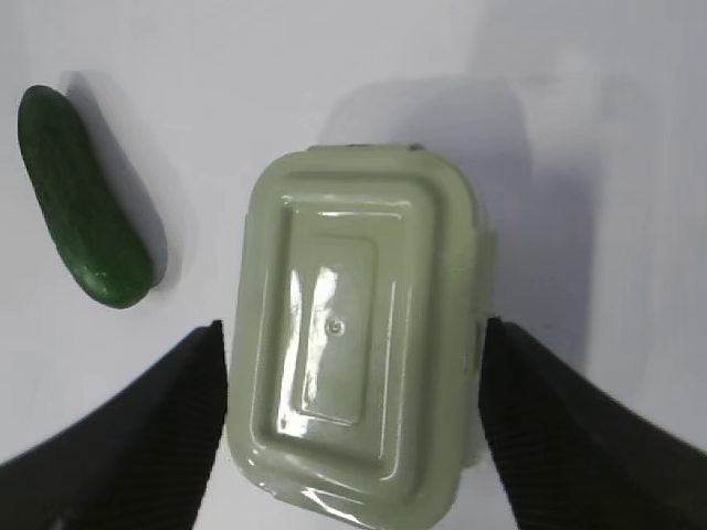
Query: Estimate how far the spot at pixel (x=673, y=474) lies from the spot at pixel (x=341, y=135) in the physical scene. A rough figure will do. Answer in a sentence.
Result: The distance is about 23 cm.
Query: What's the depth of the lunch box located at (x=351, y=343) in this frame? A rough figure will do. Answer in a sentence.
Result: I'd say 20 cm.
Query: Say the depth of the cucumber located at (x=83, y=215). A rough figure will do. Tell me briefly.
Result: Around 31 cm.
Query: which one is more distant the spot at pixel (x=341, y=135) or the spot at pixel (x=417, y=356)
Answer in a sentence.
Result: I'd go with the spot at pixel (x=341, y=135).
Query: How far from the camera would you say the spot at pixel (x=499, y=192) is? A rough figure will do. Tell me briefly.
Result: 24 cm from the camera.
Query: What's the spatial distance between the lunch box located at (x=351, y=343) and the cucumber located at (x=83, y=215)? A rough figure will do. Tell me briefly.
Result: About 20 cm apart.
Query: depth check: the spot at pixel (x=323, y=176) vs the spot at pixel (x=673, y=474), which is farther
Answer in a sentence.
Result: The spot at pixel (x=323, y=176) lies farther out.
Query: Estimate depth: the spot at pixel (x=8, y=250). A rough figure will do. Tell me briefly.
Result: Roughly 40 cm.
